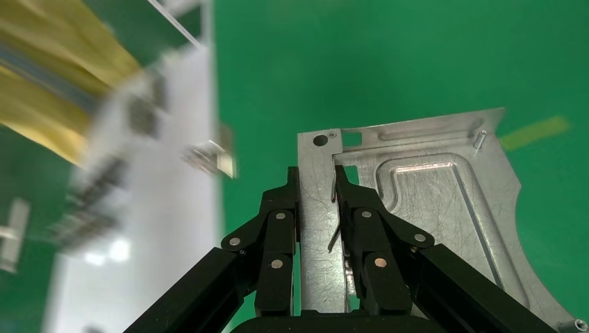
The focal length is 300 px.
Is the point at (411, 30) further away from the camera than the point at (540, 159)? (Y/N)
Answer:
Y
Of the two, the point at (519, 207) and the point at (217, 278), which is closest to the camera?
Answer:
The point at (217, 278)
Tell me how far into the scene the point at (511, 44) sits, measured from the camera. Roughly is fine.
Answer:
30 centimetres
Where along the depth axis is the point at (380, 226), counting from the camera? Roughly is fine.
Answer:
11 centimetres
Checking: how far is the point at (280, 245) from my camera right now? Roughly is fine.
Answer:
11 centimetres
